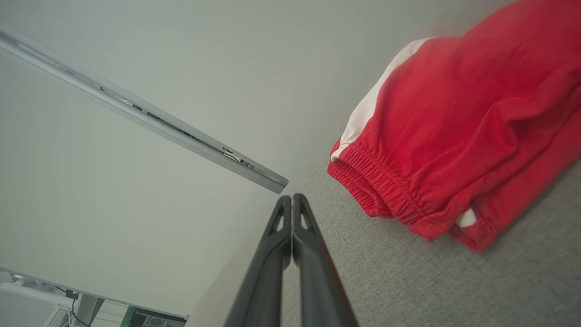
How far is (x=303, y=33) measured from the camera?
0.593 meters

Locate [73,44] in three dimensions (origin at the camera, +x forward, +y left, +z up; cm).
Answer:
(55.6, 56.9, 36.0)

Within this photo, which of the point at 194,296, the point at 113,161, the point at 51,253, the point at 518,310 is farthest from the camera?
the point at 194,296

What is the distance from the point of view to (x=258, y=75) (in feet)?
2.100

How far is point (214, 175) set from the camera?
0.788 m

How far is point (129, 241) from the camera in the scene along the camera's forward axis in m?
0.900

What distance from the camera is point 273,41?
598 mm

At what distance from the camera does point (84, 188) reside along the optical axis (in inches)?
29.93

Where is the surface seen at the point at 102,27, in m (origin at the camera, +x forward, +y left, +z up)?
(0.546, 0.479, 0.392)

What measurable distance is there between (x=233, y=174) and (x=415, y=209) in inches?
27.65

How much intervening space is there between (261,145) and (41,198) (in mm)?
792

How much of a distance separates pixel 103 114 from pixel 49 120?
0.169 meters

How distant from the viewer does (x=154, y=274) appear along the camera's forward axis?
1.010m

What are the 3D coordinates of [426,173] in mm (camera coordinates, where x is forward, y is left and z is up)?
(161, -98, 6)

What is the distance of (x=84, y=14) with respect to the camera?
0.526m

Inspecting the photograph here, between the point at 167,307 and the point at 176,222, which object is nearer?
the point at 176,222

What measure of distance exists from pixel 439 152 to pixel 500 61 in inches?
3.28

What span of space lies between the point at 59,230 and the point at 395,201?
1.199 meters

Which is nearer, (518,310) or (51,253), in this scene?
(518,310)

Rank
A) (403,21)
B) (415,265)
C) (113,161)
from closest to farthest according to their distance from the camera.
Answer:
(415,265) < (403,21) < (113,161)

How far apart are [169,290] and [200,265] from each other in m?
0.245

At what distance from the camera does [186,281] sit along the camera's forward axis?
1061mm
